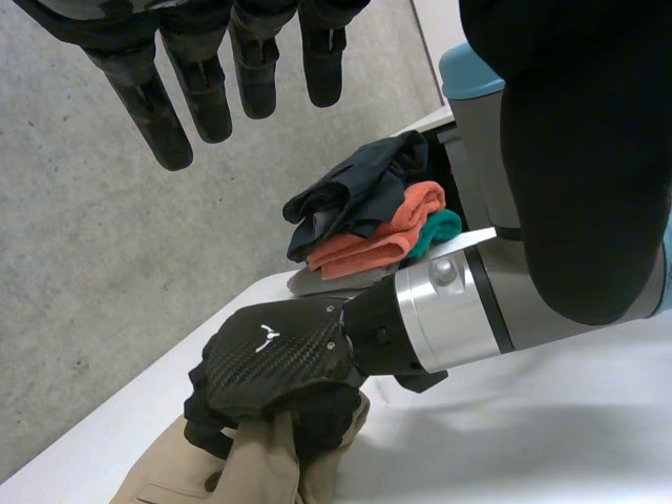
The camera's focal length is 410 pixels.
the surface at x=287, y=99 to the surface at x=28, y=476 straight line = 1068 mm
nearer to lens (the surface at x=457, y=488 / the surface at x=432, y=131) = The surface at x=457, y=488
the surface at x=440, y=202 distance to camera = 657 mm
